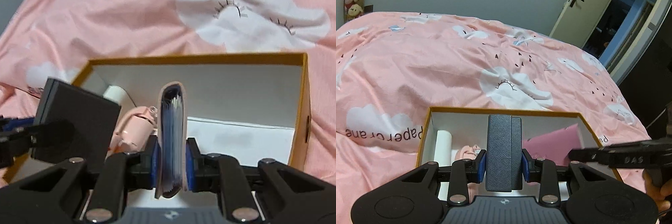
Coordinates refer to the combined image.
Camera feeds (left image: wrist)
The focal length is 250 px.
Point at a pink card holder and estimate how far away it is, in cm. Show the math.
Pixel: (172, 139)
Edges: (157, 139), (185, 140)
Apparent size = √((185 − 157)² + (140 − 139)²) = 28 px
Physical size ≈ 1.4 cm
Distance from the camera = focal length × physical size / apparent size = 250 × 1.4 / 28 = 12.5 cm
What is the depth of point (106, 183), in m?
0.071
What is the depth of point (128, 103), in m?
0.353
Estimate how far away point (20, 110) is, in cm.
38.3
